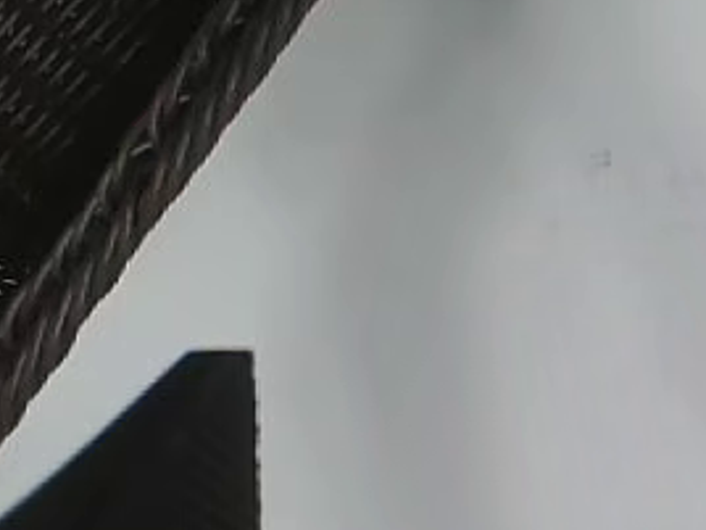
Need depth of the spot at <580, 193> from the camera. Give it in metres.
0.326 metres
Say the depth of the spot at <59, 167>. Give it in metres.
0.399 metres
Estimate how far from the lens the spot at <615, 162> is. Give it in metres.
0.321 metres
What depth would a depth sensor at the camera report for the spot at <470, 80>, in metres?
0.332 metres
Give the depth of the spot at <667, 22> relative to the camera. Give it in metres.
0.306 metres
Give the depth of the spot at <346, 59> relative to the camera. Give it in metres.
0.346 metres
